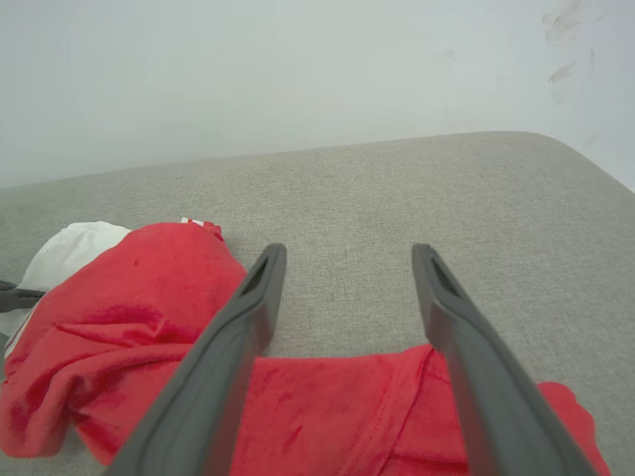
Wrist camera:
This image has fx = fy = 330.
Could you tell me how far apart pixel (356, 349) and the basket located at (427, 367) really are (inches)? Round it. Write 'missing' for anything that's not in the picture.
missing
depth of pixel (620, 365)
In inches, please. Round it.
7
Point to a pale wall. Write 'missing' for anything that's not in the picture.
(253, 65)
